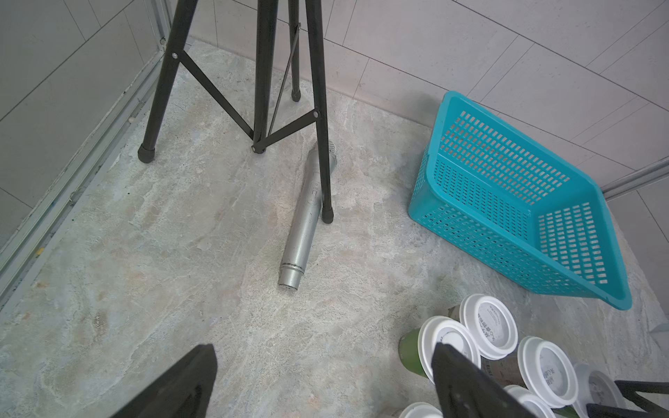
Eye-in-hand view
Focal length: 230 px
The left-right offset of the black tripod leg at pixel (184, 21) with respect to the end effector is 5 inches left.
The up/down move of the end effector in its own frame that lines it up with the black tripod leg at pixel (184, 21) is 6 inches up.
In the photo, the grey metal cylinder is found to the left of the gripper.
